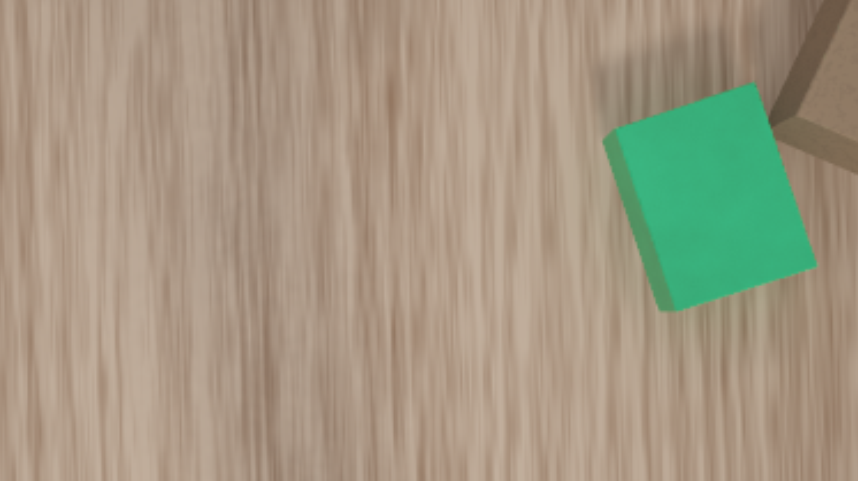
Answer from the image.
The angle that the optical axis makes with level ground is 85°.
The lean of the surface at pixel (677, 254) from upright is 90°.
